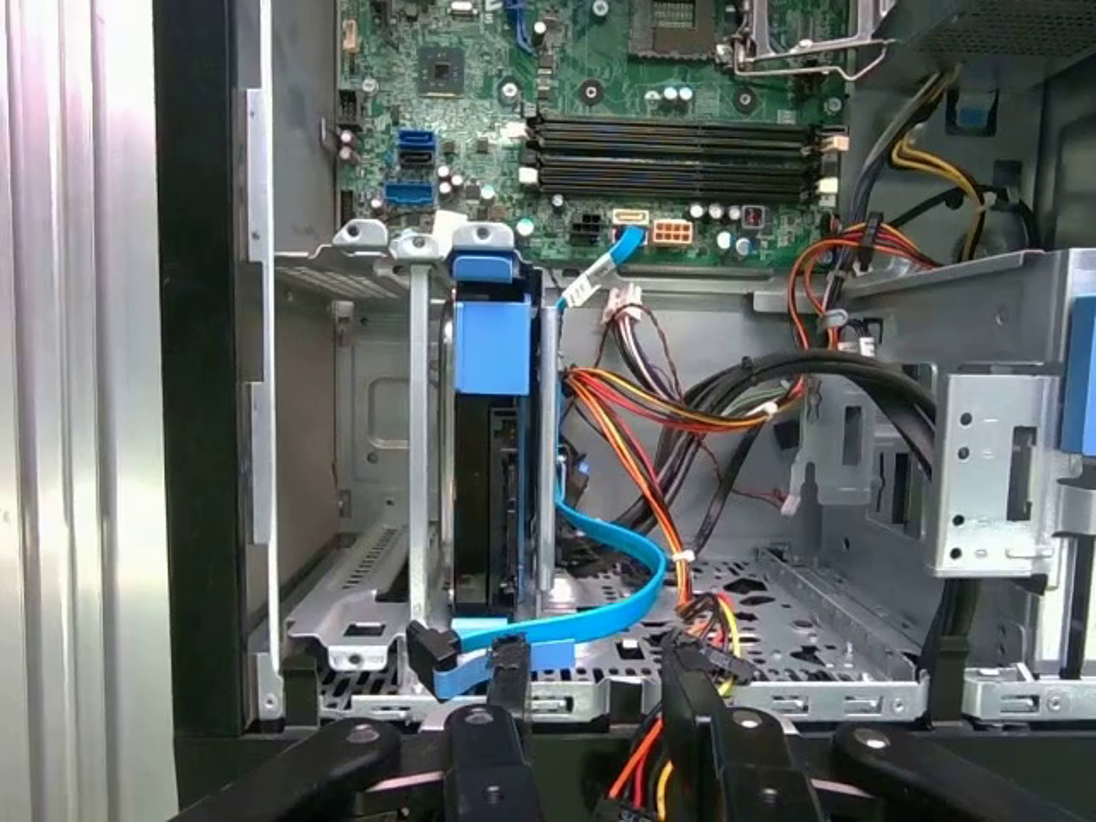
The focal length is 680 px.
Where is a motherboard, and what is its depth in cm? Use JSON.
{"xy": [560, 120], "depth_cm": 32.3}
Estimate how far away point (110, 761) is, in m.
0.37
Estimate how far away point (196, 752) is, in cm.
18.7
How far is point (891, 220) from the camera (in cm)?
35.0
